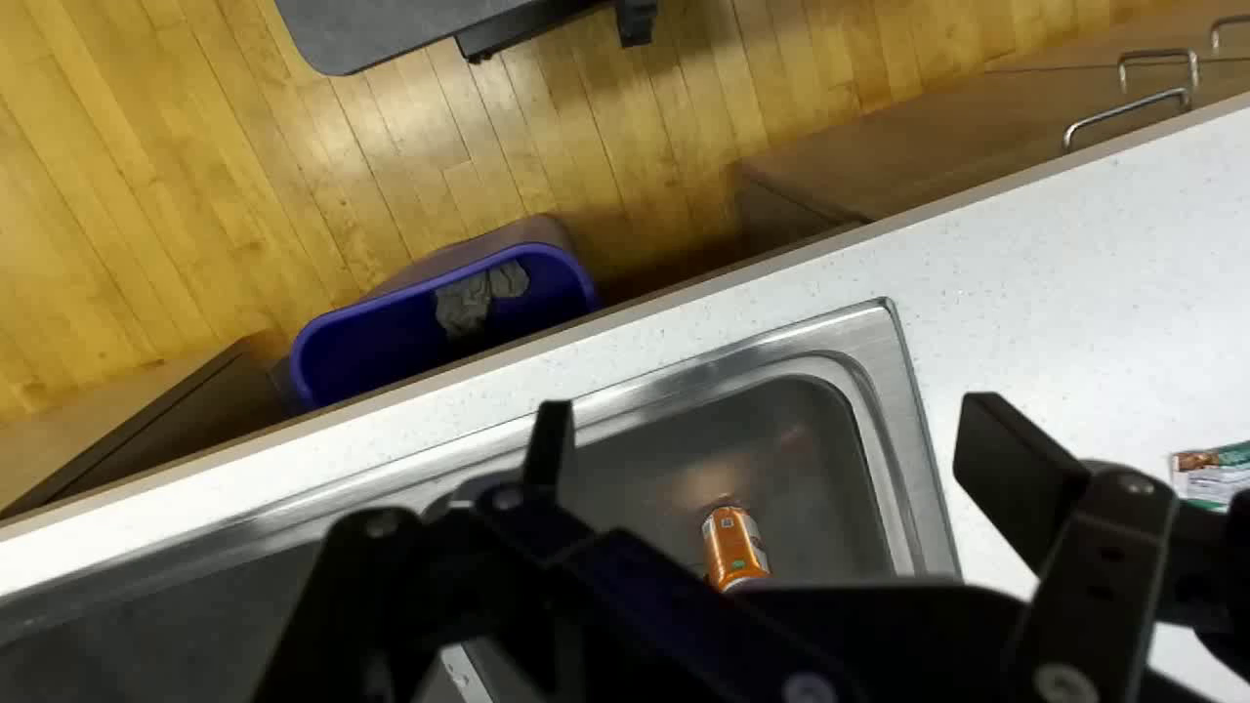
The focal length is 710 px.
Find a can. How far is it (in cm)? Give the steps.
Position in the image: (731, 545)
Edges: (706, 550), (761, 539)
Size in pixels = √((761 - 706)² + (550 - 539)²) = 56 px
Physical size ≈ 5.3 cm
Depth = focal length · physical size / size in pixels = 710 · 5.3 / 56 = 67.2 cm
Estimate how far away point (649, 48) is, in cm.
125.9
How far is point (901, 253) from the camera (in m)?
0.50
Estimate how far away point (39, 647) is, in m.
0.69
